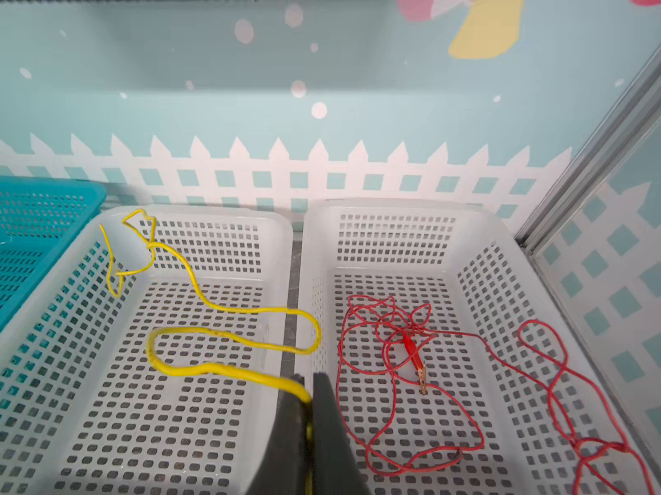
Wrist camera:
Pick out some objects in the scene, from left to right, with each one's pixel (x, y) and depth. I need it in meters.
- red cable: [402, 334], 0.371 m
- white plastic basket: [464, 262], 0.408 m

